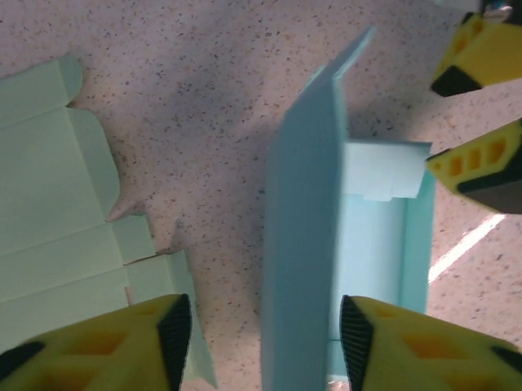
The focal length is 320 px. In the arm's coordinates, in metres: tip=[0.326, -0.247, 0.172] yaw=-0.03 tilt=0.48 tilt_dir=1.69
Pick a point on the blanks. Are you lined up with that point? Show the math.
Blanks: at (56, 213)
Going straight down, the gripper lands at: (282, 238)
Gap right in the picture ~ -0.194 m
Gap up in the picture ~ 0.019 m
Picture right, in the arm's axes = (cos(yaw), sin(yaw)) = (cos(-0.03), sin(-0.03)) = (1.000, -0.030)
Picture up, in the arm's axes = (-sin(yaw), cos(yaw)) = (0.030, 1.000)
Move = gap right * picture right + gap up * picture up = -0.194 * (1.000, -0.030) + 0.019 * (0.030, 1.000) = (-0.193, 0.025) m
Target = tip + move = (0.326, -0.247) + (-0.193, 0.025) = (0.133, -0.222) m
Length of the move = sqrt((-0.193)**2 + 0.025**2) = 0.195 m
Lined up (within 0.02 m)? 0.195 >= 0.02, so no
